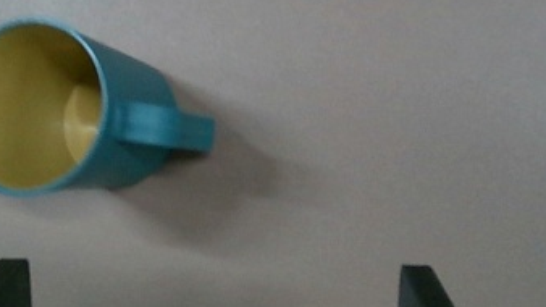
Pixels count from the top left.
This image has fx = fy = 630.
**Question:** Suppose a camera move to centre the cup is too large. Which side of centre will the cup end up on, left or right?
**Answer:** right

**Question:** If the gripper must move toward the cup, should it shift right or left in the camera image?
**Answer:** left

